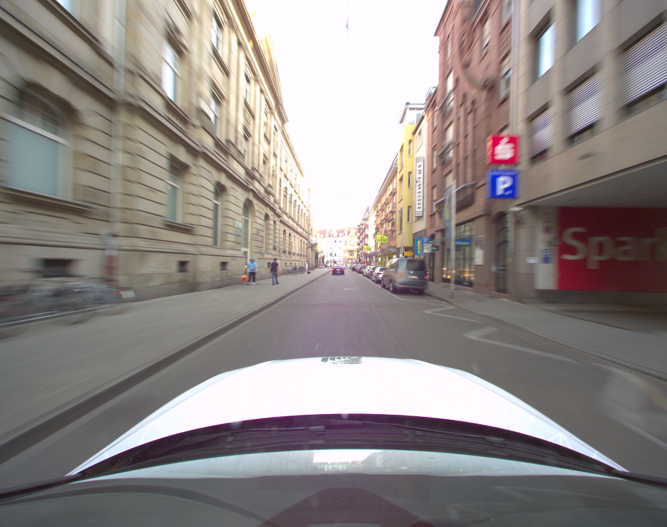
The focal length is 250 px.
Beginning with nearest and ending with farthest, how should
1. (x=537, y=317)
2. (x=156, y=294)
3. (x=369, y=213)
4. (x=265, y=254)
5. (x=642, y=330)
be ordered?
1. (x=642, y=330)
2. (x=537, y=317)
3. (x=156, y=294)
4. (x=265, y=254)
5. (x=369, y=213)

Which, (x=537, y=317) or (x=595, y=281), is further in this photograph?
(x=595, y=281)

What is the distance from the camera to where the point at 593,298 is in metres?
10.4

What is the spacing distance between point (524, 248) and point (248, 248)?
17156 mm

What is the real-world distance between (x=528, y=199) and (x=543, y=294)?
3.94 metres

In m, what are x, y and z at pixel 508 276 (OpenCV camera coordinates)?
(7.77, 0.65, 11.35)

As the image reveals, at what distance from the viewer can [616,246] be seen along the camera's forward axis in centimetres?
1040

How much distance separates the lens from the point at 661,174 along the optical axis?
6772 millimetres

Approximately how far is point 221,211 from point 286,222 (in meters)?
18.2

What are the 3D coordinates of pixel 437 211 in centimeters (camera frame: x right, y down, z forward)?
(774, -388, 1952)

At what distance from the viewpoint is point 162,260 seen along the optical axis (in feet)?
30.6

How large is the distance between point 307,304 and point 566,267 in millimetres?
10858

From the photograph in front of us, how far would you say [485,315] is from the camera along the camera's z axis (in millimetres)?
8373

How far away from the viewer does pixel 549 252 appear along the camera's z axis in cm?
1044

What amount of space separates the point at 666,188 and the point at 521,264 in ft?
14.8

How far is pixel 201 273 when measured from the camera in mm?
11498

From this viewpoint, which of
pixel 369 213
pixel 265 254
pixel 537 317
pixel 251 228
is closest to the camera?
pixel 537 317

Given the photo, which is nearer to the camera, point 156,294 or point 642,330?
point 642,330

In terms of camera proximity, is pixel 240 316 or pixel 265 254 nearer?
pixel 240 316

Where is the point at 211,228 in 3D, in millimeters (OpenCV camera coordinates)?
(-6472, -1668, 12762)

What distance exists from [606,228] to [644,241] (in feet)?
5.39

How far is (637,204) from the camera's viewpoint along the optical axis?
1011 centimetres

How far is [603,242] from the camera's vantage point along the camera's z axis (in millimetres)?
10389
